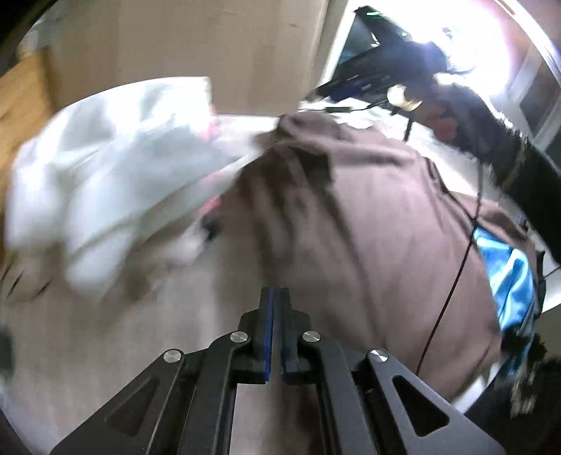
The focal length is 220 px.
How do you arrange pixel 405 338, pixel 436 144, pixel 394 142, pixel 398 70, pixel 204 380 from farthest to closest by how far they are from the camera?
pixel 436 144 > pixel 394 142 > pixel 405 338 > pixel 398 70 > pixel 204 380

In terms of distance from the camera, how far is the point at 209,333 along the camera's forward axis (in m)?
0.178

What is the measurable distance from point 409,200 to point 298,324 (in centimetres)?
32.6

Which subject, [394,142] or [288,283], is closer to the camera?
[288,283]

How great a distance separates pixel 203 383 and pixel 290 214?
0.701ft

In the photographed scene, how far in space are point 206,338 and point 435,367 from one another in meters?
0.277

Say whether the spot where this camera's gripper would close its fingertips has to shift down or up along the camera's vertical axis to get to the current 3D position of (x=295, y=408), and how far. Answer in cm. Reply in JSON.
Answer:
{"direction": "down", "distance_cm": 12.2}

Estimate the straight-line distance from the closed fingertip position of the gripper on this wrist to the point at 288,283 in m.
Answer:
0.079

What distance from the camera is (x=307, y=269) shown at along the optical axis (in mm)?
216

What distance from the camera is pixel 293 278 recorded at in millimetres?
210

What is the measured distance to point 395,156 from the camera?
1.187 ft

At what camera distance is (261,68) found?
12.20 inches

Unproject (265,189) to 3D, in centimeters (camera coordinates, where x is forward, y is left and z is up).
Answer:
(27.2, 1.7, 5.9)

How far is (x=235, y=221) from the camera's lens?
0.246 m

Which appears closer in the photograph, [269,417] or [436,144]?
[269,417]

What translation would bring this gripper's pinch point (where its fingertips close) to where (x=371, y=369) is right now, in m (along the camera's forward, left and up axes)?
(-0.072, -0.031, -0.011)

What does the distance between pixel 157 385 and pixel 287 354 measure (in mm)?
48

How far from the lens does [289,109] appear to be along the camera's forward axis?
38.4 centimetres

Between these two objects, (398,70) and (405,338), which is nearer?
(398,70)

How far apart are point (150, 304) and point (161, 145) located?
0.147m

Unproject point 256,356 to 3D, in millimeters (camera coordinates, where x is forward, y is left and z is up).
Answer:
(71, 9, -45)

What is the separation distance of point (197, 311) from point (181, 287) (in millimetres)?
30

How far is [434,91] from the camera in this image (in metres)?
0.124

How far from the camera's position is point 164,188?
135 millimetres

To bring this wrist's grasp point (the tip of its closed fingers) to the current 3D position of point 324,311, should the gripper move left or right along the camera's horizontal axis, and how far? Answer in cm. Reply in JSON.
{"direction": "right", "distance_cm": 4.3}

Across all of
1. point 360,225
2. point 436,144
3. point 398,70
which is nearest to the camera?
point 398,70

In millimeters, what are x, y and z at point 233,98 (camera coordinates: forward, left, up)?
(352, 89, 267)
